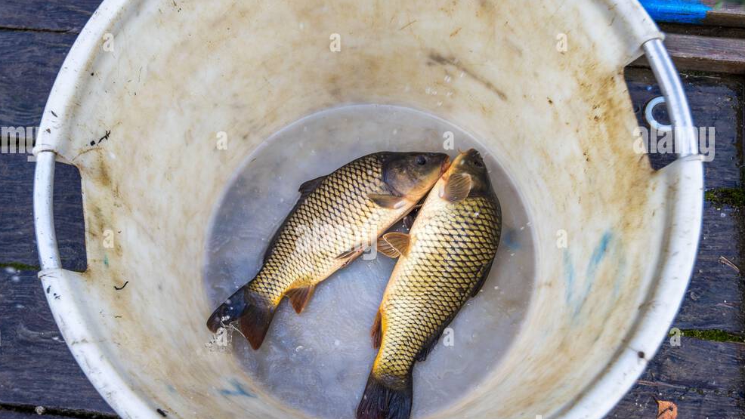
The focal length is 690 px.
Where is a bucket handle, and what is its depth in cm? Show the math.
Position in the image: (671, 100)
Edges: (651, 40), (689, 158)
Apparent size = √((689 - 651)² + (158 - 40)²) = 124 px
Physical size ≈ 12.5 cm
Distance = focal length · physical size / apparent size = 690 · 12.5 / 124 = 69.6 cm
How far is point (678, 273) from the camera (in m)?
0.681
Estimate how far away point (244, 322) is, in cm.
101.6
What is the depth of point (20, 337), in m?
1.034
